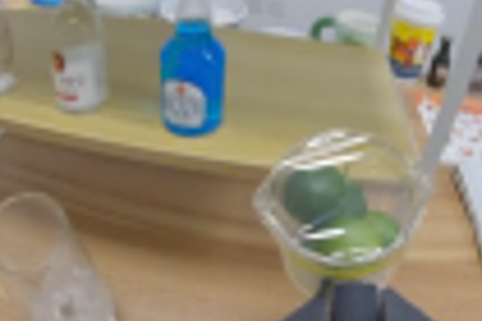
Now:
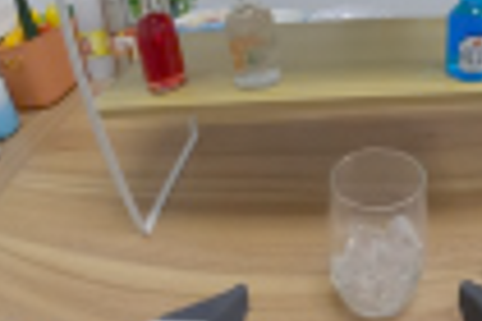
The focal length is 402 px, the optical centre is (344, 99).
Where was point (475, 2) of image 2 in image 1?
[192, 34]
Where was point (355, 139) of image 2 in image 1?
hidden
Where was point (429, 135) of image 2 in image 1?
hidden
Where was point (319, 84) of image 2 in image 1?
[35, 103]
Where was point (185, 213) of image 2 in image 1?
out of view
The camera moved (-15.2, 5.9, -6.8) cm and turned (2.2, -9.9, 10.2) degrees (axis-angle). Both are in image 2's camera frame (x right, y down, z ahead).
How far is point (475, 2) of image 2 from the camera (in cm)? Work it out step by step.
Same point in image 1: (192, 34)
Lens distortion: too large to triangulate
Depth: about 28.8 cm
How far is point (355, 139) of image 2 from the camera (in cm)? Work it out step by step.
Same point in image 1: hidden, so can't triangulate
Depth: about 53.3 cm
